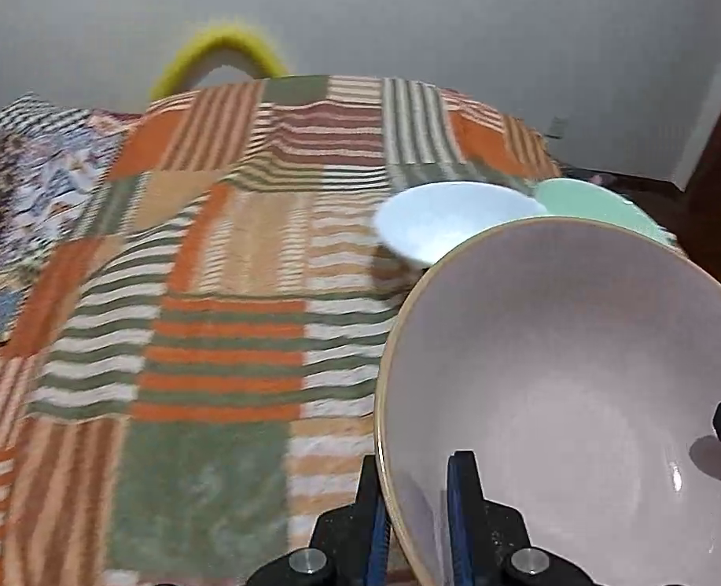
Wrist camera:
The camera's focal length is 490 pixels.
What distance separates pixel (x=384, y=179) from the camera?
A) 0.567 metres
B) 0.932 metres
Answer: A
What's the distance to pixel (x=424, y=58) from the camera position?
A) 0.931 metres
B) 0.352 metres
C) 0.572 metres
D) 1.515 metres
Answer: D
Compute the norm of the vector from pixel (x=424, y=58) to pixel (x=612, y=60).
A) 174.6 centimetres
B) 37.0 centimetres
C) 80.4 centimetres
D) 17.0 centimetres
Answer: C
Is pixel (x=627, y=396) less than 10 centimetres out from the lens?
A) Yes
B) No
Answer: B
